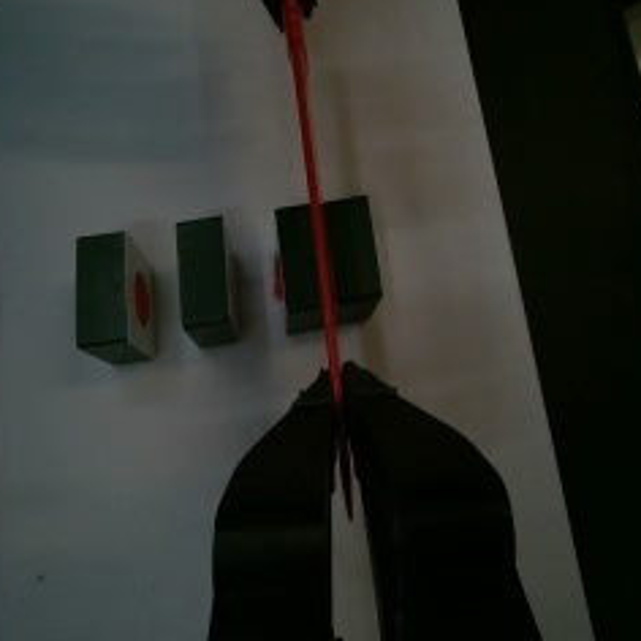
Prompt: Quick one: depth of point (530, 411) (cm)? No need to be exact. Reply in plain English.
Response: The depth is 18 cm.

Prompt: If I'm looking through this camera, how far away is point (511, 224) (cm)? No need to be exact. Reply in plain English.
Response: 20 cm.

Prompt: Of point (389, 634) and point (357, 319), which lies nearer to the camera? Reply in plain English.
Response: Point (389, 634).

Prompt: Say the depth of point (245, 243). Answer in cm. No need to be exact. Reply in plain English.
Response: Close to 19 cm.

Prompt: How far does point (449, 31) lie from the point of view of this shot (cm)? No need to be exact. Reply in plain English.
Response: Somewhere near 22 cm.

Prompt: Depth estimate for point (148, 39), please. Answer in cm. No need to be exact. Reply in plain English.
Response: It's about 21 cm away.

